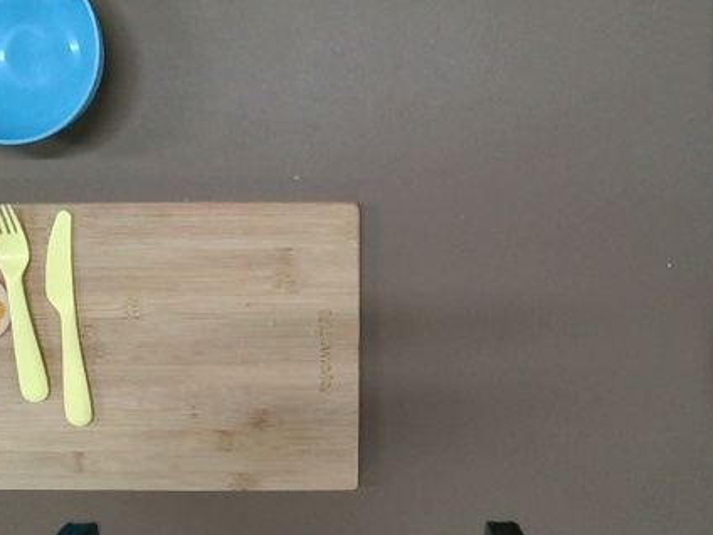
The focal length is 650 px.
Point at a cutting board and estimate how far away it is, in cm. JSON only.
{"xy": [219, 308], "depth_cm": 52.0}
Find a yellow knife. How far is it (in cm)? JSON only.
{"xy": [58, 256], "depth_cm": 50.9}
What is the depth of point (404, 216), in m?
0.52
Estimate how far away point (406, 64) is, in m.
0.50
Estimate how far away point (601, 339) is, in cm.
53.8
